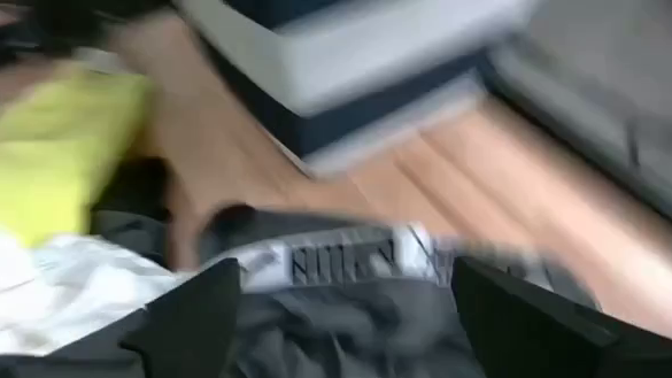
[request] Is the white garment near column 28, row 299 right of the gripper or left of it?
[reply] left
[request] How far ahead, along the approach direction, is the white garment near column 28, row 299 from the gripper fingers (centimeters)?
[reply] 8.5 centimeters
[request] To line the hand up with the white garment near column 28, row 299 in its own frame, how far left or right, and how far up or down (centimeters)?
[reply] 17.8 centimeters to the left, then 6.9 centimeters down
